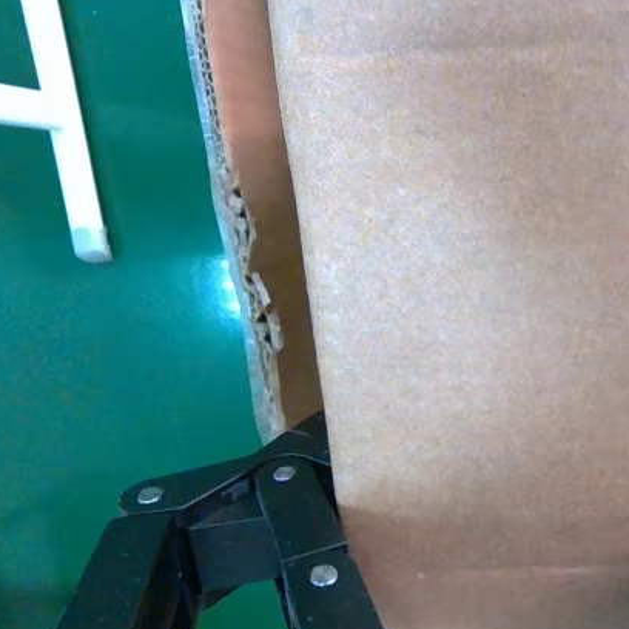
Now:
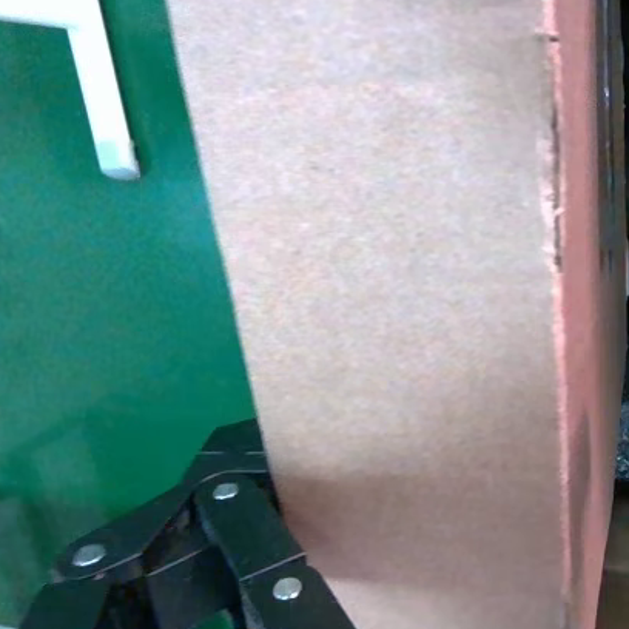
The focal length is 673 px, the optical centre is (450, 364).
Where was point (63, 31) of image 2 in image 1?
[46, 132]
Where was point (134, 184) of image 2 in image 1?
[105, 266]
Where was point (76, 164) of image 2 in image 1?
[49, 252]
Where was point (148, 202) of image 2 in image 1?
[116, 283]
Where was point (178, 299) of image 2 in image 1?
[141, 377]
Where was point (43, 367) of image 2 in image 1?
[6, 450]
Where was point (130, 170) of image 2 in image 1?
[102, 253]
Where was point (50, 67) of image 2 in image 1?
[31, 166]
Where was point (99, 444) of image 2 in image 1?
[58, 526]
